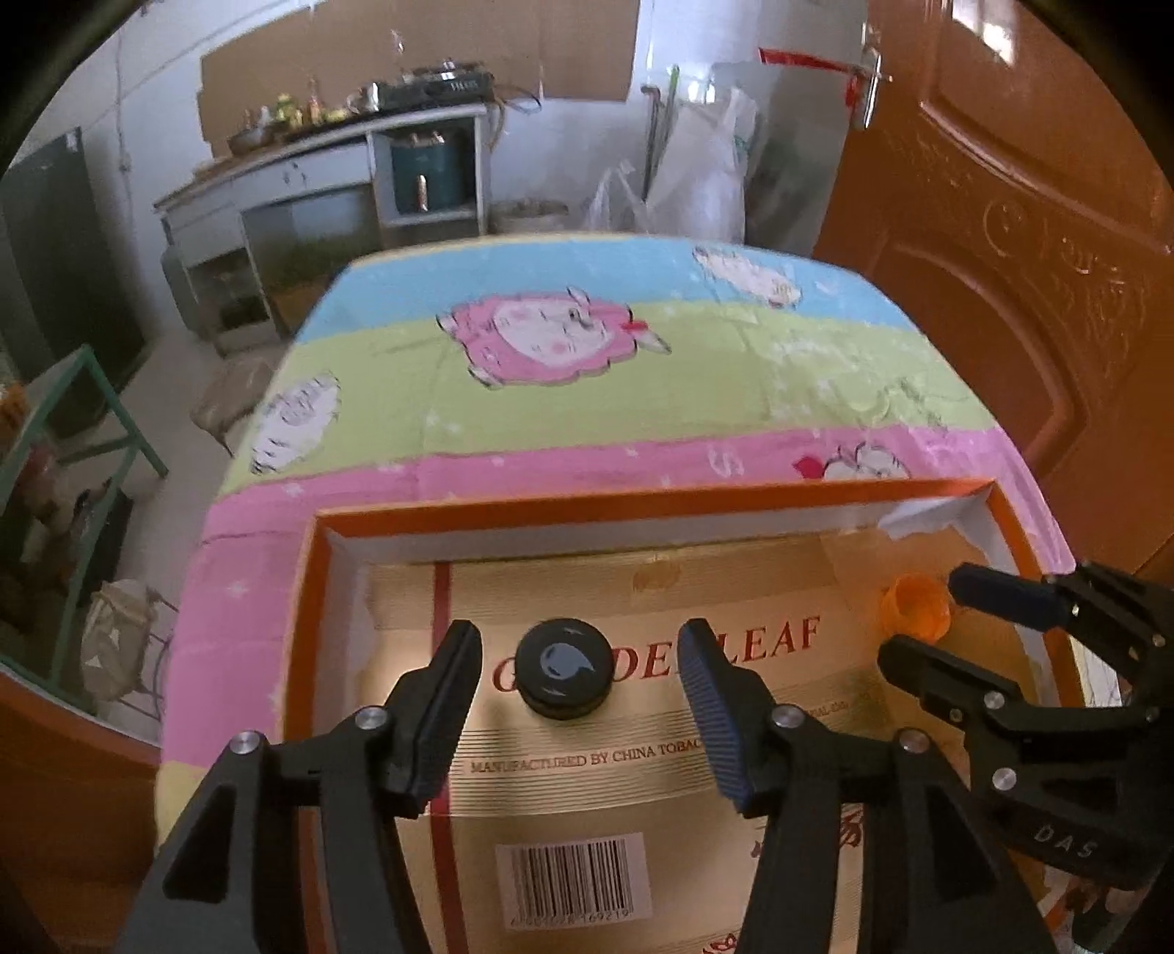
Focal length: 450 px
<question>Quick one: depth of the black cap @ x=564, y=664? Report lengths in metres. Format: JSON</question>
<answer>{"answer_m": 0.124}</answer>
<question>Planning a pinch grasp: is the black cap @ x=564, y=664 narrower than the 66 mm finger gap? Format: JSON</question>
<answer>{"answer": true}</answer>
